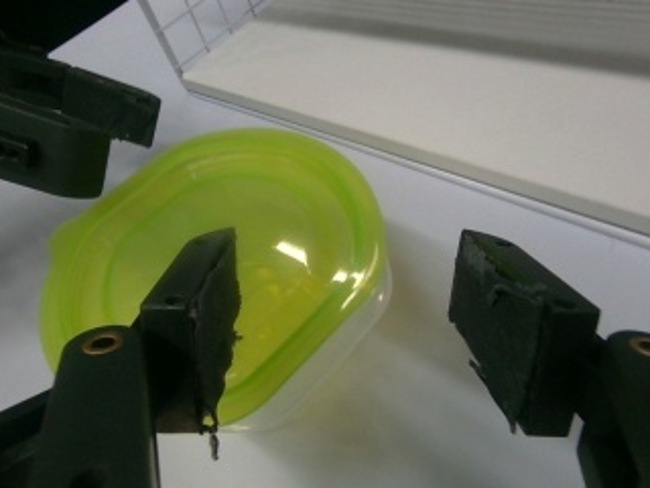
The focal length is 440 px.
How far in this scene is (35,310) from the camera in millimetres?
214

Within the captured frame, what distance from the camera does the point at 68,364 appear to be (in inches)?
2.43

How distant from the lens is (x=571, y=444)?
0.446ft

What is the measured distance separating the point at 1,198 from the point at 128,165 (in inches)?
3.72

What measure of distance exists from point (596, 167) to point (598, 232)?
26 millimetres

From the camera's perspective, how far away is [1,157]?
123 mm

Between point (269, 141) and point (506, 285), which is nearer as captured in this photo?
point (506, 285)

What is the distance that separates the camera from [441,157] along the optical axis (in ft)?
0.668

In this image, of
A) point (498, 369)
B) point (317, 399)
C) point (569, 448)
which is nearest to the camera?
point (498, 369)

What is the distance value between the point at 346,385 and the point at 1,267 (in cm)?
21.0

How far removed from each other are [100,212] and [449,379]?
133mm

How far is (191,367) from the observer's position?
7.1cm

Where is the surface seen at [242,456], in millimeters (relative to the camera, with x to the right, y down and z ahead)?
(-29, 74, 152)

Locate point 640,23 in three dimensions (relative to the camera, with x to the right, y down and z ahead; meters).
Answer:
(0.157, -0.110, 0.227)

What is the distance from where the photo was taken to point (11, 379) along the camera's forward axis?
0.191 meters

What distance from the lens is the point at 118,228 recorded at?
0.146m

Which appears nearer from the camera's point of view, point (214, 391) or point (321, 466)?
point (214, 391)
